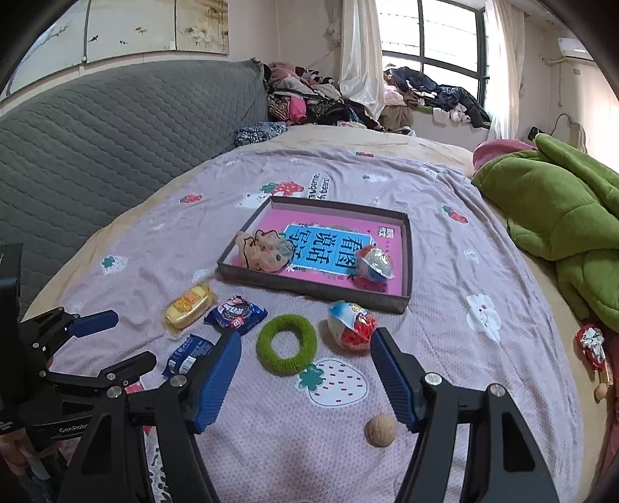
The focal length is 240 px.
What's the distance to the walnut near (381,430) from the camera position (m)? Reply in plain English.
The depth is 0.180m.
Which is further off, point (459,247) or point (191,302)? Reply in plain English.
Probably point (459,247).
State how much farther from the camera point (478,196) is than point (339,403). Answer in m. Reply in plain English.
Looks like 0.317m.
